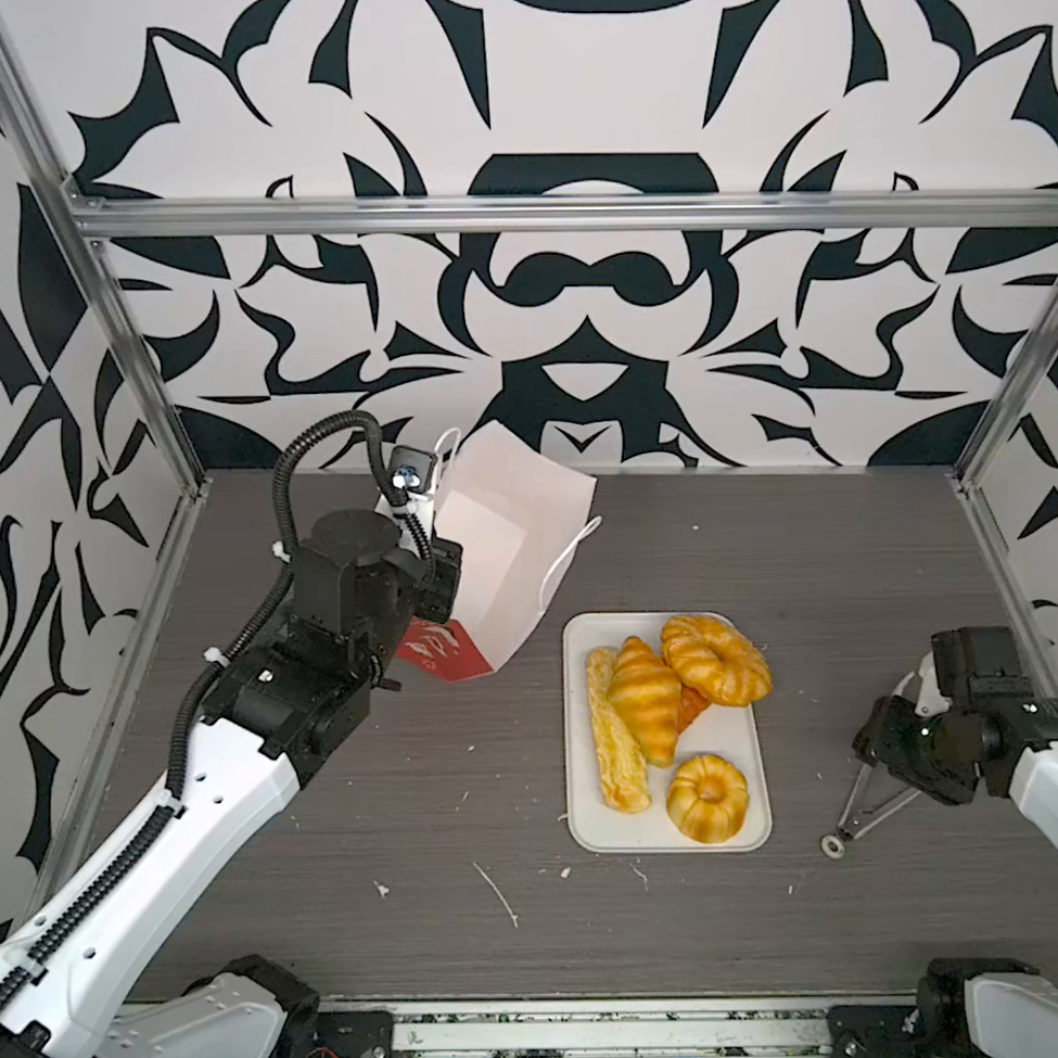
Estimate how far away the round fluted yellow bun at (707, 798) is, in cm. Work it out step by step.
Endpoints: (676, 767), (738, 828)
Actual span ~ 8.7 cm
Span in the image = sqrt((738 - 676)**2 + (828 - 767)**2) = 87 px
Focal length ~ 820 px
Distance from the camera = focal length * actual span / span in the image = 820 * 8.7 / 87 = 82.0 cm
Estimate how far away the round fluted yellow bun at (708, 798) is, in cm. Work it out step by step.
Endpoints: (678, 827), (737, 768)
Actual span ~ 9.1 cm
Span in the image = sqrt((737 - 678)**2 + (827 - 768)**2) = 83 px
Distance from the camera = focal length * actual span / span in the image = 820 * 9.1 / 83 = 89.9 cm
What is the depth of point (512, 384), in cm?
115.7
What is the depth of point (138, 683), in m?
1.034
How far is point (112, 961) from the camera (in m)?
0.415
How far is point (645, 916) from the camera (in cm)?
83.9
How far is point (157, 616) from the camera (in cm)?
111.2
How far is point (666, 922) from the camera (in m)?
0.834
